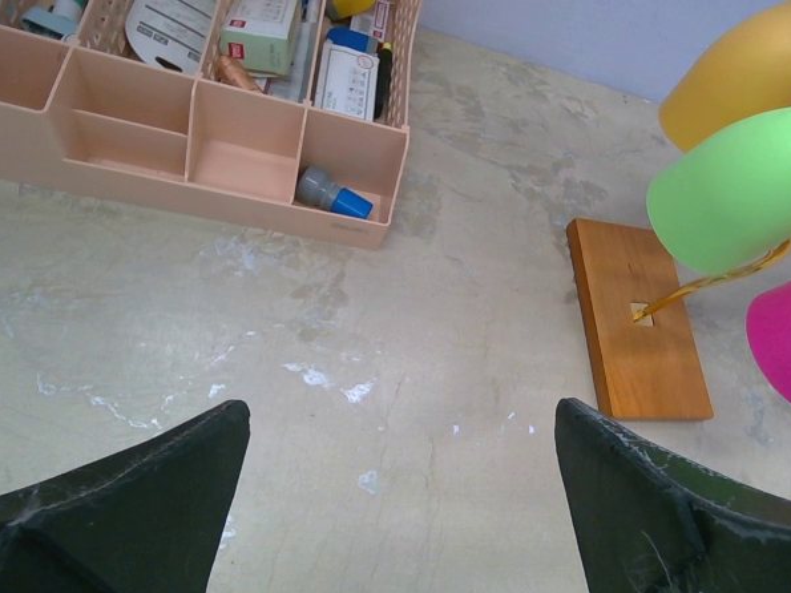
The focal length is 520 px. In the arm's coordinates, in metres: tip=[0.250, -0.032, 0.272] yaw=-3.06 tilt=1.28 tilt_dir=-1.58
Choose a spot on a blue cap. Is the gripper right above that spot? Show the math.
Blue cap: pixel (350, 205)
Going straight down, the gripper lands at: (302, 502)
Offset right in the picture ≈ 0.013 m
Offset up in the picture ≈ 0.244 m
Picture right, in the arm's axes = (cos(yaw), sin(yaw)) = (cos(-3.06), sin(-3.06)) = (-0.997, -0.082)
Picture up, in the arm's axes = (-sin(yaw), cos(yaw)) = (0.082, -0.997)
Move = offset right × picture right + offset up × picture up = 0.013 × (-0.997, -0.082) + 0.244 × (0.082, -0.997) = (0.007, -0.244) m
Goal = tip + move = (0.250, -0.032) + (0.007, -0.244) = (0.257, -0.276) m
Distance to move = √(0.007² + (-0.244)²) = 0.244 m
Lined up (within 0.02 m)? 0.244 ≥ 0.02, so no
